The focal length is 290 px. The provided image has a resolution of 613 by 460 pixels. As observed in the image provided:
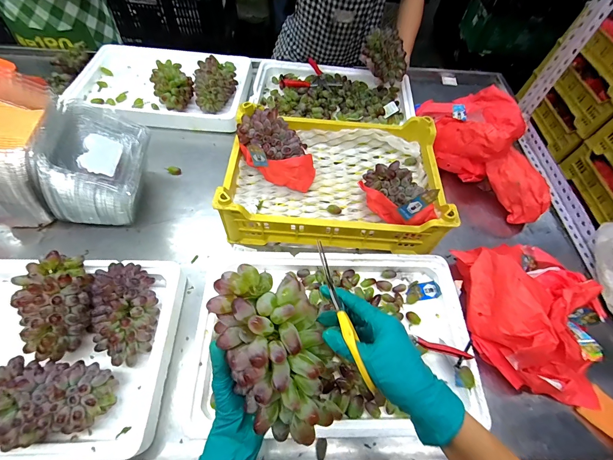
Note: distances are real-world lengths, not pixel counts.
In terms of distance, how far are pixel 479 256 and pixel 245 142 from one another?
1.762ft

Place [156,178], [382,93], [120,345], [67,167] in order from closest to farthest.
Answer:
[120,345] → [67,167] → [156,178] → [382,93]

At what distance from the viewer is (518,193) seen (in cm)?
68.9

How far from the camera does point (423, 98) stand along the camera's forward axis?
106.9cm

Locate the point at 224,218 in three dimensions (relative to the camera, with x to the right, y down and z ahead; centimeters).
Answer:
(-16.5, -2.3, 57.7)

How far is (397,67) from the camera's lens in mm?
851

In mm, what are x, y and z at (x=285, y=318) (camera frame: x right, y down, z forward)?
(-21, 85, 279)

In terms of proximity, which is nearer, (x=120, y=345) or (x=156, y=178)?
(x=120, y=345)

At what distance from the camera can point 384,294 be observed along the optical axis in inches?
22.75

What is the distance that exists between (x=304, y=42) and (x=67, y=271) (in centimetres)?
93.5

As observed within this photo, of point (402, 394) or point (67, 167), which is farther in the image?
point (67, 167)

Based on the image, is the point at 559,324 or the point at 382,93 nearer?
the point at 559,324

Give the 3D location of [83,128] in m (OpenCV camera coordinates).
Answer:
(-0.455, -0.206, 0.588)

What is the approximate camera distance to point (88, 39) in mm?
1027

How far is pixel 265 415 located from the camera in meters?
0.269

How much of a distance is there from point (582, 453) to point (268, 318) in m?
0.618

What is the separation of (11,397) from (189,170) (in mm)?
538

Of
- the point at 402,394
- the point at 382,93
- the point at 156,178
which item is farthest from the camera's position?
the point at 382,93

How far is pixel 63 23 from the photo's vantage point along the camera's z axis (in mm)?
974

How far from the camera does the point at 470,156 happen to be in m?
0.729

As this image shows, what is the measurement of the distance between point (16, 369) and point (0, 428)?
7.2 centimetres

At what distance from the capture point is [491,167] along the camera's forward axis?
2.364 ft

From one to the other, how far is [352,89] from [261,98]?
300 millimetres
